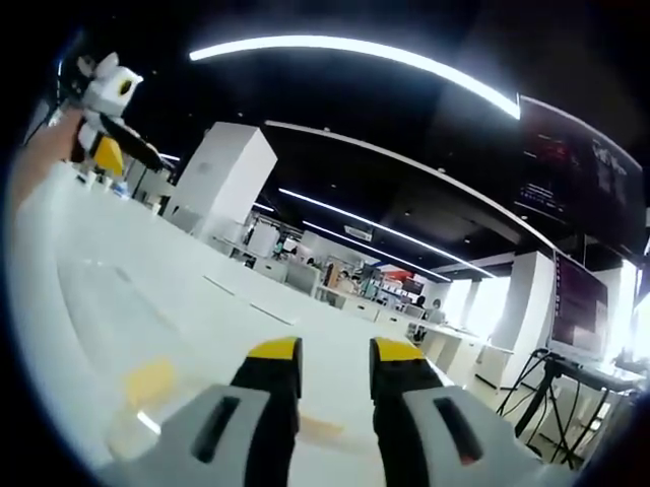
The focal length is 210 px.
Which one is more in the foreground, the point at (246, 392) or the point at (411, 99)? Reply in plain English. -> The point at (246, 392) is closer.
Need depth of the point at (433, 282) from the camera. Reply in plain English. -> That's 4.68 m.
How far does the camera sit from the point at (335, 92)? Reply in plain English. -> I'd say 2.13 m.
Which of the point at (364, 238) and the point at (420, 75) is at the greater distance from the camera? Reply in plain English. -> I think the point at (364, 238).
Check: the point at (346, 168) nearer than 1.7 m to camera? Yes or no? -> No.
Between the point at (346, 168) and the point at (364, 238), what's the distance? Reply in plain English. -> approx 1.67 m
